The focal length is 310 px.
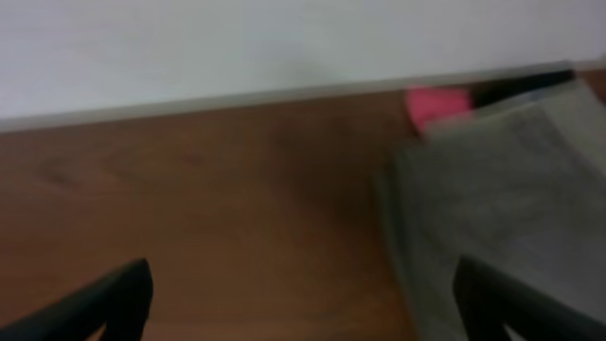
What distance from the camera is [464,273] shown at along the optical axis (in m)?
0.086

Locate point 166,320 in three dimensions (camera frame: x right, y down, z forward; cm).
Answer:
(-15.0, 16.9, 34.0)

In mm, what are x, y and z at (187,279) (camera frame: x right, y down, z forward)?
(-132, 130, 361)

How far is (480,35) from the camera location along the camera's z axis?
441 millimetres

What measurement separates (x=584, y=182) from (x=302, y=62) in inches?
14.92

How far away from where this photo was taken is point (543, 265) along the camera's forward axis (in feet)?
1.051

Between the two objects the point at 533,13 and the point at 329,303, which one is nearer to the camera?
the point at 329,303

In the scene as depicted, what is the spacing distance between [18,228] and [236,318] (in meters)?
0.317

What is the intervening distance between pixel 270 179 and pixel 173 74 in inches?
8.16

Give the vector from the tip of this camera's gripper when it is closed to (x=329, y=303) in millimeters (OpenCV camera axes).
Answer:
(33, 115, 248)

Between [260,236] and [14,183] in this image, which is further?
[14,183]

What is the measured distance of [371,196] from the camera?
40.2 centimetres

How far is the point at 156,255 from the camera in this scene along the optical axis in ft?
1.233

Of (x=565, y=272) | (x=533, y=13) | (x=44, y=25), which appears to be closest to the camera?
(x=565, y=272)

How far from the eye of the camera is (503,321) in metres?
0.068

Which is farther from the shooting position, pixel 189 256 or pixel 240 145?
pixel 240 145

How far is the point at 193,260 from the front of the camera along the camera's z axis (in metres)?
0.372

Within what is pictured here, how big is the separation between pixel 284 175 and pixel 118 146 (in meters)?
0.255

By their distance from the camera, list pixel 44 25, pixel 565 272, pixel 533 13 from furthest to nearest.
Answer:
1. pixel 533 13
2. pixel 44 25
3. pixel 565 272

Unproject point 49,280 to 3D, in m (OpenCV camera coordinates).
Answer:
(-0.301, 0.134, 0.366)

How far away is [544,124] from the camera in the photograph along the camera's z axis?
38.6 centimetres

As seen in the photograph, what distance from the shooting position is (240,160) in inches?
17.17

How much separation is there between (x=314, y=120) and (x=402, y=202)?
0.175 meters

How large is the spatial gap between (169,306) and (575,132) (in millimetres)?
530

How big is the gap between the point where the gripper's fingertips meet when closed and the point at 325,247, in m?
0.287

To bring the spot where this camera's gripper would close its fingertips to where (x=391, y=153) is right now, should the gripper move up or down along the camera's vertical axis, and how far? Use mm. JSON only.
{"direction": "up", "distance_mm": 56}

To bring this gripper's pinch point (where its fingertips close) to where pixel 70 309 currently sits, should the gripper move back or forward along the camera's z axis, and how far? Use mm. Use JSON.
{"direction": "back", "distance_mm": 27}
